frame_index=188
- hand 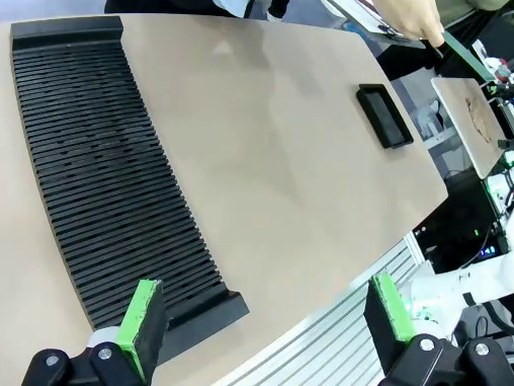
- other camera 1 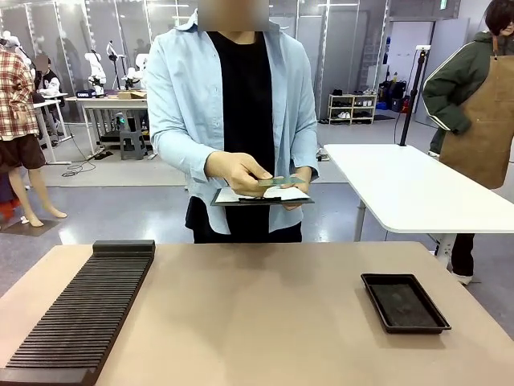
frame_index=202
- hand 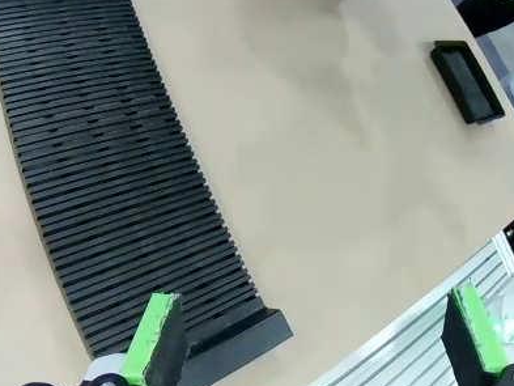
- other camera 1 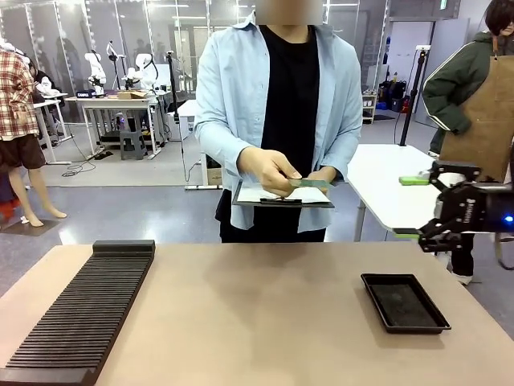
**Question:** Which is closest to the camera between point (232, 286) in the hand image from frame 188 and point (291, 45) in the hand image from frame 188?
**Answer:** point (232, 286) in the hand image from frame 188

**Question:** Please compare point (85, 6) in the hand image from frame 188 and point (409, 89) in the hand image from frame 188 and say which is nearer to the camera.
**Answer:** point (85, 6) in the hand image from frame 188

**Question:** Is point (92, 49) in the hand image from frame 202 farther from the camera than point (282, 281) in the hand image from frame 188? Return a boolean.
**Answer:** false

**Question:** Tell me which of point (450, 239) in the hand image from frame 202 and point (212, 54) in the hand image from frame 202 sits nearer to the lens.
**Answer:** point (212, 54) in the hand image from frame 202

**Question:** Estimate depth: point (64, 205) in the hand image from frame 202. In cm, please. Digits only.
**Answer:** 41.4

